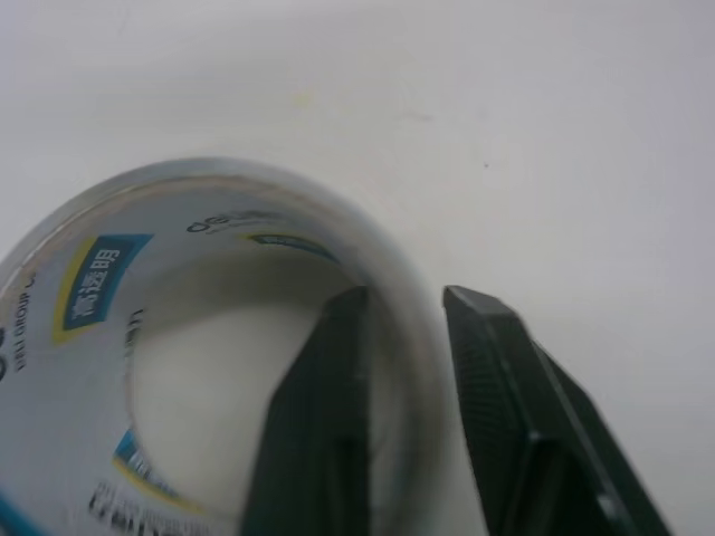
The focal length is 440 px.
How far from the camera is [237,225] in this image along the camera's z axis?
0.106 metres

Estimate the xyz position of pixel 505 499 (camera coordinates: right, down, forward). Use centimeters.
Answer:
(2.2, 3.4, 6.4)

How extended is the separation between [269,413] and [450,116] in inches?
4.15

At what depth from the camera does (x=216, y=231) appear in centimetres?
10.8

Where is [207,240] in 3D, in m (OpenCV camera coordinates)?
(-0.038, -0.007, 0.111)

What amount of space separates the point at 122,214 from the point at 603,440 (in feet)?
0.317

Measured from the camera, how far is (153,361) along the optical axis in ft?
0.399

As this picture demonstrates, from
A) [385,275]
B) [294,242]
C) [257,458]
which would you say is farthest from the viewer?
[294,242]

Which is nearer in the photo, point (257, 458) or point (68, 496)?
point (257, 458)

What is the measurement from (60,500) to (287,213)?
3.09 inches

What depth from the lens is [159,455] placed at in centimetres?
11.9

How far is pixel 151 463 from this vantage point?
0.386ft

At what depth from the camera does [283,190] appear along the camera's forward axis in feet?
0.296

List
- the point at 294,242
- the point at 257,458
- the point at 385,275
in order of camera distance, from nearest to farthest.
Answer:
1. the point at 257,458
2. the point at 385,275
3. the point at 294,242

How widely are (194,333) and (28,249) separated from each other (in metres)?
0.045

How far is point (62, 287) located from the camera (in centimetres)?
9.7

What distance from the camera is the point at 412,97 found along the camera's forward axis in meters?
0.136

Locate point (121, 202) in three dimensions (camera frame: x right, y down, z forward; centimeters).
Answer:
(-4.8, -1.4, 9.0)

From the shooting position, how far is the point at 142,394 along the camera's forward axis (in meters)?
0.122

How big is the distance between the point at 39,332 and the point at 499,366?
0.097 metres

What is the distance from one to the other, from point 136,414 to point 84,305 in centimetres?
3.6
